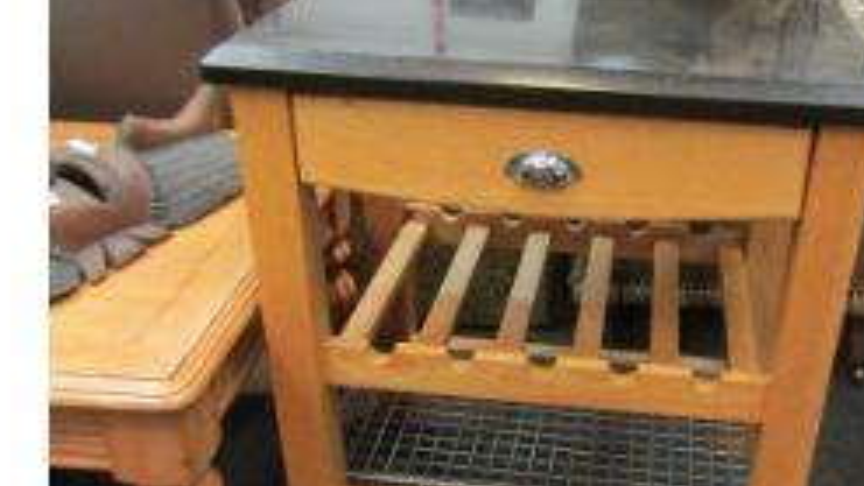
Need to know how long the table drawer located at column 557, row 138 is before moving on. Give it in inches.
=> Best guess, 21.9 in.
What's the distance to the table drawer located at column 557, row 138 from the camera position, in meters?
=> It's about 1.120 m away.
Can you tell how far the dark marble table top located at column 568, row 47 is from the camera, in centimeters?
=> It's 116.9 cm away.
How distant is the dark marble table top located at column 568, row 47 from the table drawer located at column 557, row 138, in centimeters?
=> Estimated: 12.3 cm.
